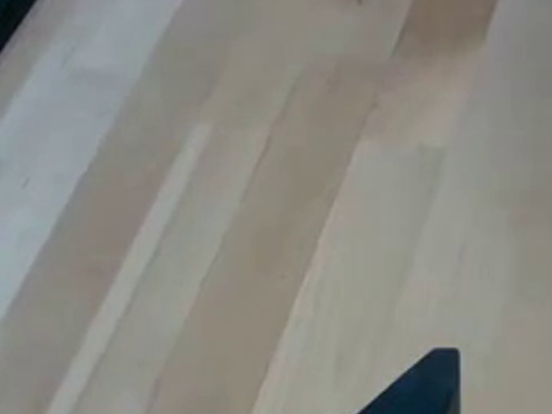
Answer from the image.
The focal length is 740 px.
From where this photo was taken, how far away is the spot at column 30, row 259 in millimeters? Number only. 410
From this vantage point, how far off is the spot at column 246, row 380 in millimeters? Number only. 333
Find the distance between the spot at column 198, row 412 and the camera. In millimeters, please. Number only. 333
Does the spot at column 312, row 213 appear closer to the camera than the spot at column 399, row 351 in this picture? no
